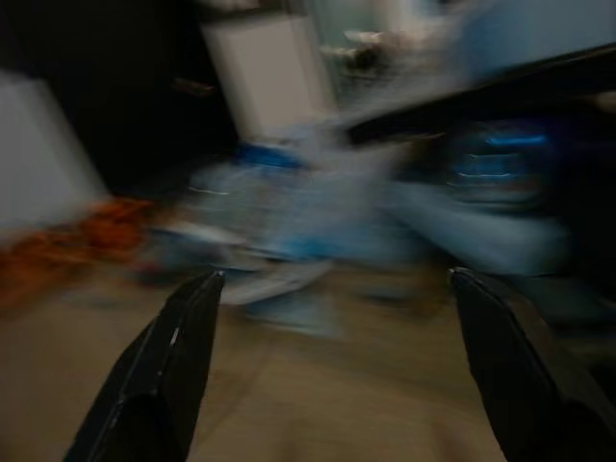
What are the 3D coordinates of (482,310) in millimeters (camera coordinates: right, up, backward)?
(39, -19, -89)

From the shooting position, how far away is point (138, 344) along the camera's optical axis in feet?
0.240

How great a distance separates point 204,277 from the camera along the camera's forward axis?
99 mm

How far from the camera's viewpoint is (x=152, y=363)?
68mm

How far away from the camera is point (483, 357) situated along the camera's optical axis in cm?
8.8

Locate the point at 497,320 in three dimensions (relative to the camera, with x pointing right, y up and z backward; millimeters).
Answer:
(39, -20, -82)

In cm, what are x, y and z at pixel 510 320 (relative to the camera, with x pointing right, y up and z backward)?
(3.9, -1.8, -7.7)

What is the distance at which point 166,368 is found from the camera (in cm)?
6.8

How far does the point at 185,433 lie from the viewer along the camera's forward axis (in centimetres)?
7.5

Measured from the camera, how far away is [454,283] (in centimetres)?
10.9

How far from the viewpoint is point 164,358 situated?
0.069m

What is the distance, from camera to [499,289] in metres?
0.087

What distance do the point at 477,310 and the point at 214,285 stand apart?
6.5 cm
